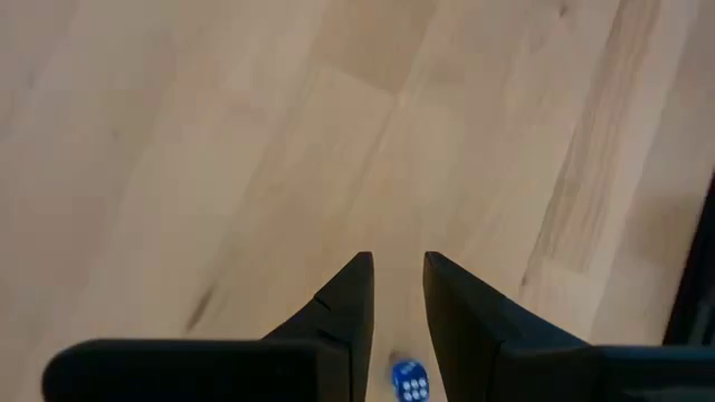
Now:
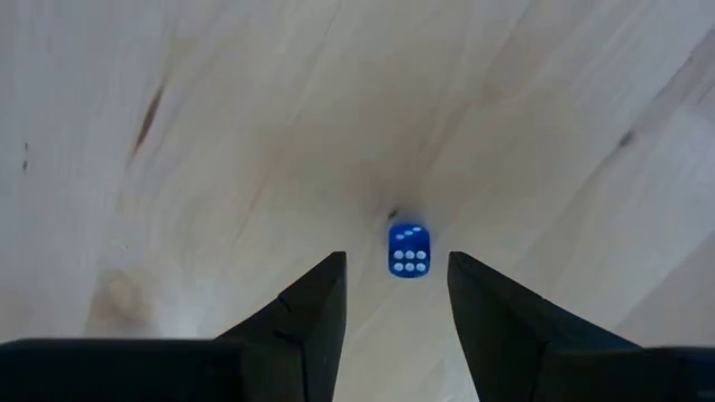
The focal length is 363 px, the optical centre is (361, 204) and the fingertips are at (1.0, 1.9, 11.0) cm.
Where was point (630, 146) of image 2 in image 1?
[527, 285]
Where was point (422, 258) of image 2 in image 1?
[424, 385]
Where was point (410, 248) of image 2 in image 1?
[413, 378]
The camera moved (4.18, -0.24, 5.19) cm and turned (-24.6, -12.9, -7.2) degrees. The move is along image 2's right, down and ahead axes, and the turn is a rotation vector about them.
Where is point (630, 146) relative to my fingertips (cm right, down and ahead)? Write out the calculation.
Match in image 1: (527, 285)
Lens distortion: small, but the point shifts too little to triangulate reliably
Depth ≈ 11.5 cm
Right of the camera ≈ 8.7 cm
Down from the camera ≈ -1.9 cm
Offset = (right, down, depth) - fingertips = (8.7, -1.9, 11.5) - (1.0, 1.9, 11.0) = (7.7, -3.8, 0.5) cm
Between the fingers? no
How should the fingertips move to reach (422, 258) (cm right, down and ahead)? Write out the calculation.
Match in image 1: (424, 385)
Lens distortion: small
Corrected for the turn = (424, 385) rotated by (24.6, 12.9, 7.2) degrees = (488, 232)
Shift in x = 488 - 422 = 66 px
Pixels from centre = 488 - 361 = 127 px
Depth = (focal length * move right - pixels from centre * move ahead) / shift = (363 * 4.18 - 127 * 5.19) / 66 = (1517.34 - 659.13) / 66 = 858.21 / 66 = 13.0 cm
Right of the camera = (x - centre x) * depth / focal length = (422 - 361) * 13.0 / 363 = 2.2 cm
Down from the camera = (y - centre y) * depth / focal length = (258 - 204) * 13.0 / 363 = 1.9 cm
Offset = (right, down, depth) - fingertips = (2.2, 1.9, 13.0) - (1.0, 1.9, 11.0) = (1.2, 0.0, 2.0) cm
Between the fingers? no
